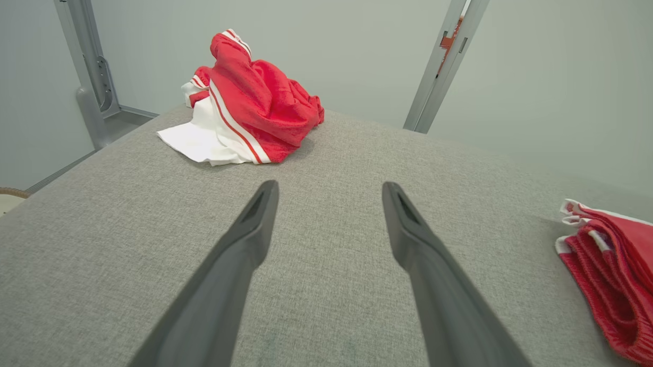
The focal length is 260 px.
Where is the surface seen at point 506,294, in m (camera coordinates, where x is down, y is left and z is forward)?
(0.089, -0.144, 0.208)

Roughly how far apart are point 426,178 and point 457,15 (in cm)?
49.6

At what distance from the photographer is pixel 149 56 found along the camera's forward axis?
2.481 feet

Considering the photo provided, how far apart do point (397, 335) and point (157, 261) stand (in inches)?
6.84

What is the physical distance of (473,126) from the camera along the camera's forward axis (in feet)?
2.347

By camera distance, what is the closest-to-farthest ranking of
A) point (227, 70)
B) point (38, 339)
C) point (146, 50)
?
point (38, 339)
point (227, 70)
point (146, 50)

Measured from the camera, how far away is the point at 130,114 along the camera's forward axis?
89.1 centimetres

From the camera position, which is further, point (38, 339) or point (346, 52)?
point (346, 52)

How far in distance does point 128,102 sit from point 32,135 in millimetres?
410

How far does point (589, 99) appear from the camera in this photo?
62.4 cm

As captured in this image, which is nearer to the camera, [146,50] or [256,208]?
[256,208]

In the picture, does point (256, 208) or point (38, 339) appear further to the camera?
point (38, 339)

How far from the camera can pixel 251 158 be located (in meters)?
0.275

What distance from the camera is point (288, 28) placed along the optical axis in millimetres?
653

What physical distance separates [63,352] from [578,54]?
0.943 m

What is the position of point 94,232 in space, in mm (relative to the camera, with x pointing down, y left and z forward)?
(38, 179, 192)

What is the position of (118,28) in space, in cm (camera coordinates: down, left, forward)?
(-46.0, 61.8, 71.9)

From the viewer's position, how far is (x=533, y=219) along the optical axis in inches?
11.33

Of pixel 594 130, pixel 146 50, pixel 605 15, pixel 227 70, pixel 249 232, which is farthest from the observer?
pixel 146 50

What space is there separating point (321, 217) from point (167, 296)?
0.420ft

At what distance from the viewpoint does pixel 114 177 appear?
240 millimetres

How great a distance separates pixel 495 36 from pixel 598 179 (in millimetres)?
540

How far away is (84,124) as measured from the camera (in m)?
0.611
